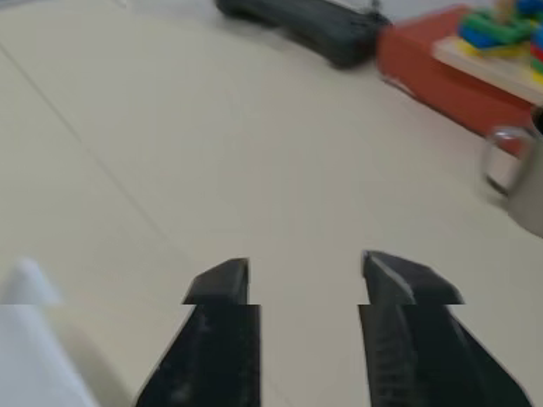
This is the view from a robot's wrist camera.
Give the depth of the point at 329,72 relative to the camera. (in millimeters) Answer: 672 mm
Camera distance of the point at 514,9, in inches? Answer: 21.4 in
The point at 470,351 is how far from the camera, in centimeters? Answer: 6.9 cm
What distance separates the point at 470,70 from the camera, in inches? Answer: 22.1 in
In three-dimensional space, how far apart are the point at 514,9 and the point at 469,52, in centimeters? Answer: 5.5 cm
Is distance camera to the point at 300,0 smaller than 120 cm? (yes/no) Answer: Yes
